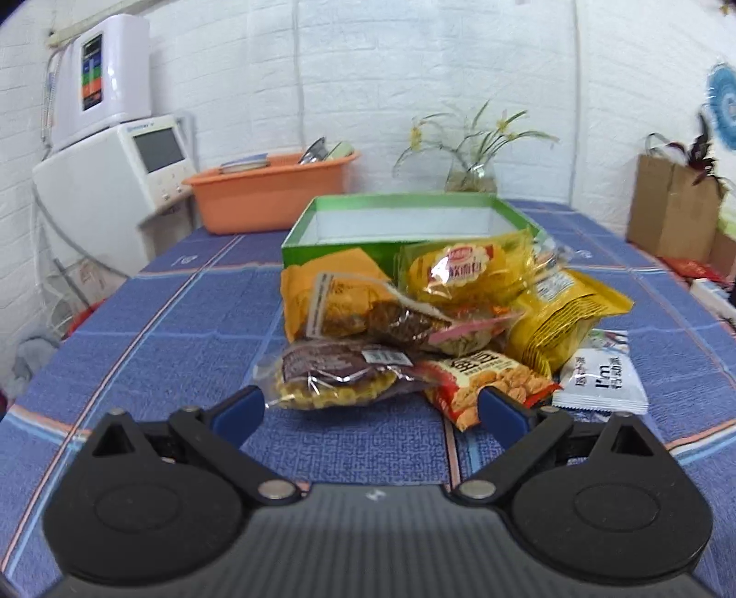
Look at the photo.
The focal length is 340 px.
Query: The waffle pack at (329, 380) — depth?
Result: 194 mm.
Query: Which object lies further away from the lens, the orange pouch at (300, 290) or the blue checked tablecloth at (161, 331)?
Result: The blue checked tablecloth.
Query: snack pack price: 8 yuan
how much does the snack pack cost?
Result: 8 yuan
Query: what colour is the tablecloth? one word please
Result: blue
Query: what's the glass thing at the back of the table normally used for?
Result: holding plants or flowers
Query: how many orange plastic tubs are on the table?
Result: just one
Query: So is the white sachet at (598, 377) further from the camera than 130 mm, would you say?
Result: Yep.
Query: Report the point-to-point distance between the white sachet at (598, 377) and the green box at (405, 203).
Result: 385 mm.
